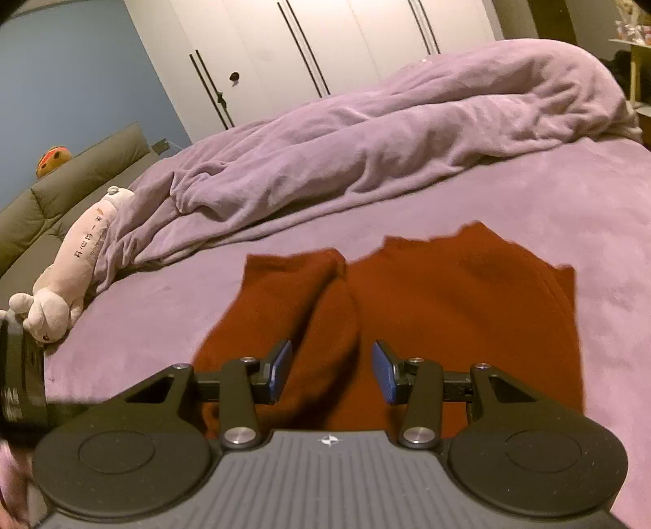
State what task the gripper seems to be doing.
Handling or folding a garment on a bed
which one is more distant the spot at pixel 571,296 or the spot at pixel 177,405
spot at pixel 571,296
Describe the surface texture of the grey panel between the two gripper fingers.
The grey panel is ribbed with thin parallel lines.
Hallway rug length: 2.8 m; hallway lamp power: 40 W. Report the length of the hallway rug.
The hallway rug is 2.8 m long.
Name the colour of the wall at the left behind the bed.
Greyish blue
